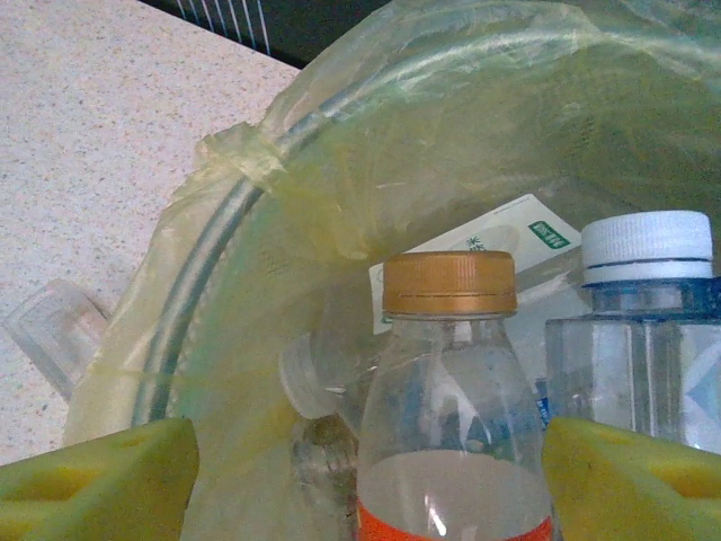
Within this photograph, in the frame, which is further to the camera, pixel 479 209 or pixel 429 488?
pixel 479 209

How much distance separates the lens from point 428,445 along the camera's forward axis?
0.12 metres

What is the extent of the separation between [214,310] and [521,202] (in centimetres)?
13.0

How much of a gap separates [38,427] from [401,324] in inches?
15.13

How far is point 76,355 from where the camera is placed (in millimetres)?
381

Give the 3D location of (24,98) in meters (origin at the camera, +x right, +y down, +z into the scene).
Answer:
(-0.353, -0.184, 0.456)

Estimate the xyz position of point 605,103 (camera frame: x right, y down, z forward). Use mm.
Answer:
(89, -63, 160)

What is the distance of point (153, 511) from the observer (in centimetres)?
7.6

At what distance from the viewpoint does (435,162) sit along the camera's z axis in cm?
17.3

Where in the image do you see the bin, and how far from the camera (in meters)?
(250, 158), 0.123 meters

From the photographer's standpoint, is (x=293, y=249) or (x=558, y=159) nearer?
(x=293, y=249)

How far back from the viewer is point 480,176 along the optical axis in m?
0.19

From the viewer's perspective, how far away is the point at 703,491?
0.227 ft

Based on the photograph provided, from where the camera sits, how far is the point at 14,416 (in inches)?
14.43

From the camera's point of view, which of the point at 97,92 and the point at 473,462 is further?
the point at 97,92

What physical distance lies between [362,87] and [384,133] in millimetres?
18

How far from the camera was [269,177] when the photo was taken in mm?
125

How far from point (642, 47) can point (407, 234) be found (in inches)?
4.32
